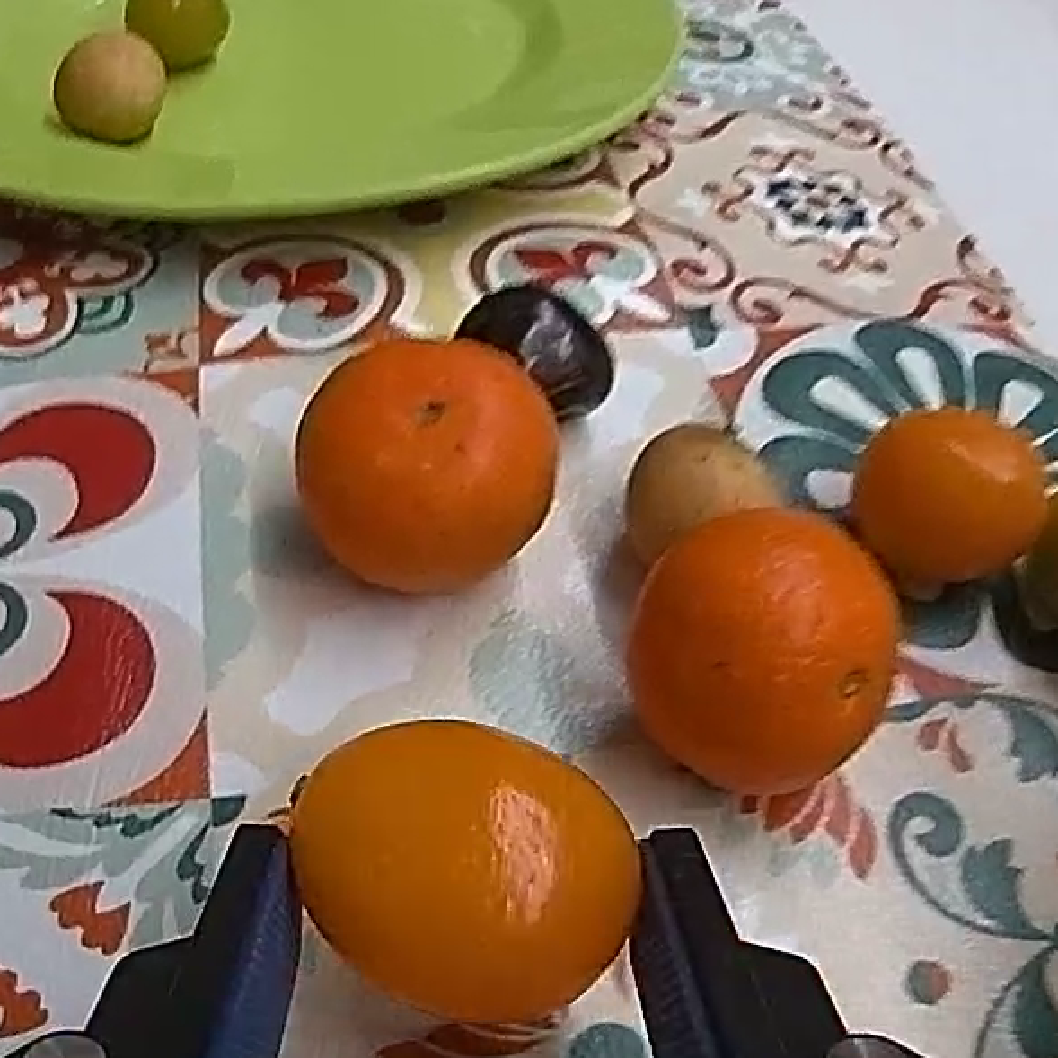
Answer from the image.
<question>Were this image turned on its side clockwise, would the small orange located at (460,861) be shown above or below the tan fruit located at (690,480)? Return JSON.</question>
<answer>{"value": "above"}</answer>
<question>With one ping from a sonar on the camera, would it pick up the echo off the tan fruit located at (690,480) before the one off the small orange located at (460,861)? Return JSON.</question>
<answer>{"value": "no"}</answer>
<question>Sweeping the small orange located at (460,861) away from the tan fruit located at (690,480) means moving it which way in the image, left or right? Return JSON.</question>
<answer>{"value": "left"}</answer>
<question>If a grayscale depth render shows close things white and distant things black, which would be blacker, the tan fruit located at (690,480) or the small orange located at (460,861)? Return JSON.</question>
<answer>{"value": "the tan fruit"}</answer>
